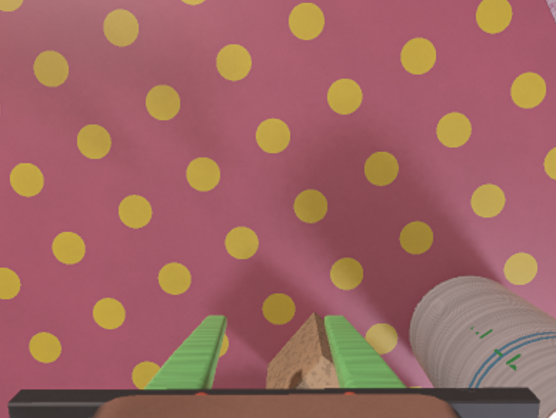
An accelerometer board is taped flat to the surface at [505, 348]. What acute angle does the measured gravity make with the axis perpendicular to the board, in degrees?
90 degrees

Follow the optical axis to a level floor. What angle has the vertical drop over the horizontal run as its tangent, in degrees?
82 degrees

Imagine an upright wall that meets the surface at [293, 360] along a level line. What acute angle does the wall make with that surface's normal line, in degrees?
90 degrees

